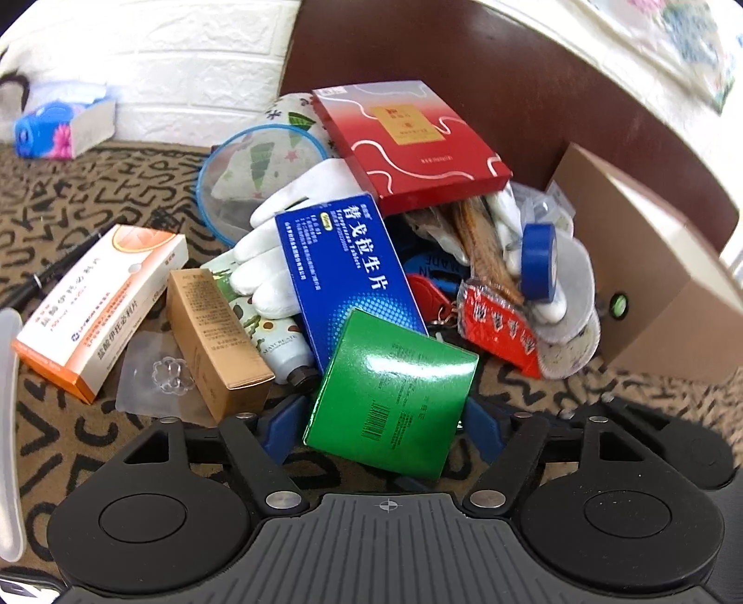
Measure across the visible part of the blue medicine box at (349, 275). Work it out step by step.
Real span: about 5.6 cm
Endpoints: (296, 295), (397, 257)
Span in the image = sqrt((397 - 296)^2 + (295 - 257)^2) = 108 px
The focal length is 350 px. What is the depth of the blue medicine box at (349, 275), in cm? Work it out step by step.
Depth = focal length * real span / span in the image = 350 * 5.6 / 108 = 18.1 cm
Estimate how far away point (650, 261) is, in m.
0.228
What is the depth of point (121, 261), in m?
0.156
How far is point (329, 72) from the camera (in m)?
0.316
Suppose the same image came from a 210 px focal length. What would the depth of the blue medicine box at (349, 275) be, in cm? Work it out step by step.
Depth = focal length * real span / span in the image = 210 * 5.6 / 108 = 10.9 cm
